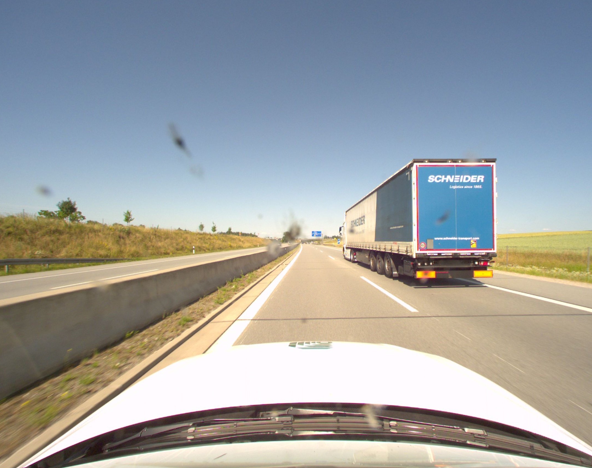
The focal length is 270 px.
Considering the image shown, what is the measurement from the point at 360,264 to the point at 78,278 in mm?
14672

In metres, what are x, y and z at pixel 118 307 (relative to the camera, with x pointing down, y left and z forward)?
(1.17, 2.84, 4.39)

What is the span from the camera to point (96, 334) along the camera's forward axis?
149 inches

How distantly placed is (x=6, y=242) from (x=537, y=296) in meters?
29.1

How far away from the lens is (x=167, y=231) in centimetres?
4494

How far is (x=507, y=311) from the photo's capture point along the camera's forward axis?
5386 millimetres

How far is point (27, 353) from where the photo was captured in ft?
9.73

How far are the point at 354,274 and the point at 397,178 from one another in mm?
4718

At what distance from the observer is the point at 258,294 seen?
8.07m

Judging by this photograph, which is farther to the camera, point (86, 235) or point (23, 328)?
point (86, 235)

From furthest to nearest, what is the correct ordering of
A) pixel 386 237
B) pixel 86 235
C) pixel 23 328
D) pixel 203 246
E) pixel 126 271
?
pixel 203 246, pixel 86 235, pixel 126 271, pixel 386 237, pixel 23 328

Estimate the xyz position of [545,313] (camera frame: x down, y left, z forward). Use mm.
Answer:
(1591, -5074, 5154)

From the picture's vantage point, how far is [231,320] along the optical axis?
5459mm

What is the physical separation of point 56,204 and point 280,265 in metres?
30.3

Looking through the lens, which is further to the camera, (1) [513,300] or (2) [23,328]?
(1) [513,300]

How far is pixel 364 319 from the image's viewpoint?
200 inches

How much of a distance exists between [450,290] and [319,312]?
4.38 m

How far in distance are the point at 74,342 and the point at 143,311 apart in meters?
1.41

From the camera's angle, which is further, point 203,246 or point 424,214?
point 203,246

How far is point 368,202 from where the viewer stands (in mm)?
13889

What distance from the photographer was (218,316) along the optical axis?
576cm

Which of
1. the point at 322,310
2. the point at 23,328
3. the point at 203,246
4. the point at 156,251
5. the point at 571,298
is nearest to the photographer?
the point at 23,328

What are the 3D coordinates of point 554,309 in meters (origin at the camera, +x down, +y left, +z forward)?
(1.58, -5.47, 5.36)
